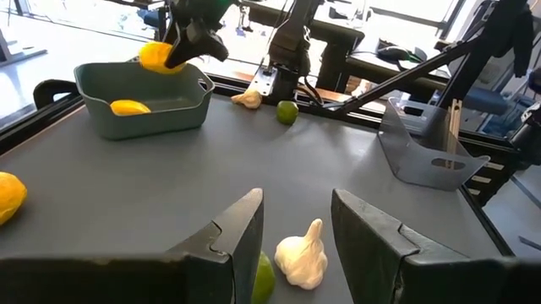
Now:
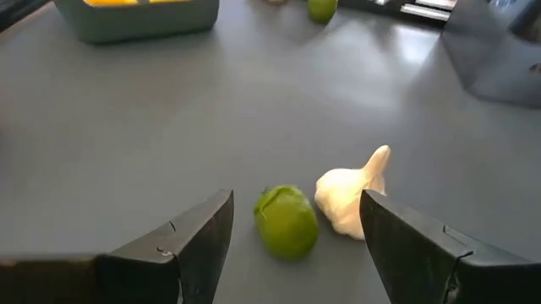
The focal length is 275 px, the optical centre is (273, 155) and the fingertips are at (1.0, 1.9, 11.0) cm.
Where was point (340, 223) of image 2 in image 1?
[291, 275]
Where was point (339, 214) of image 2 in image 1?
[291, 269]
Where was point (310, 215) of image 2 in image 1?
[268, 268]
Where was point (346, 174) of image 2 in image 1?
[296, 239]
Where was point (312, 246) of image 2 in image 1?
[271, 293]
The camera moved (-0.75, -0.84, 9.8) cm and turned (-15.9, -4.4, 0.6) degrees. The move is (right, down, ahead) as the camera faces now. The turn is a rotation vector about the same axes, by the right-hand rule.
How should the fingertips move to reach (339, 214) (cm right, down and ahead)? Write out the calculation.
In image 1: (291, 269)
Lens distortion: small
Without the rotation = (291, 269) rotated by (15.9, 4.4, -0.6) degrees = (311, 187)
Shift in x = 311 - 339 = -28 px
Pixels from centre = 311 - 273 = 38 px
Depth = (focal length * move right - pixels from centre * move ahead) / shift = (275 * (-0.75) - 38 * 9.8) / (-28) = (-206.25 - 372.4) / (-28) = -578.65 / (-28) = 20.7 cm
Right of the camera = (x - centre x) * depth / focal length = (339 - 273) * 20.7 / 275 = 5.0 cm
Down from the camera = (y - centre y) * depth / focal length = (214 - 155) * 20.7 / 275 = 4.4 cm
Offset = (right, down, depth) - fingertips = (5.0, 4.4, 20.7) - (1.0, 1.9, 11.0) = (4.0, 2.5, 9.7) cm
Between the fingers? no
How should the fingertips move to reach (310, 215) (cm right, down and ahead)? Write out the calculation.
In image 1: (268, 268)
Lens distortion: small
Without the rotation = (268, 268) rotated by (15.9, 4.4, -0.6) degrees = (290, 186)
Shift in y = 186 - 215 = -29 px
Pixels from centre = 186 - 155 = 31 px
Depth = (focal length * move down - pixels from centre * move ahead) / shift = (275 * (-0.84) - 31 * 9.8) / (-29) = (-231 - 303.8) / (-29) = -534.8 / (-29) = 18.4 cm
Right of the camera = (x - centre x) * depth / focal length = (310 - 273) * 18.4 / 275 = 2.5 cm
Down from the camera = (y - centre y) * depth / focal length = (215 - 155) * 18.4 / 275 = 4.0 cm
Offset = (right, down, depth) - fingertips = (2.5, 4.0, 18.4) - (1.0, 1.9, 11.0) = (1.5, 2.1, 7.4) cm
Between the fingers? no
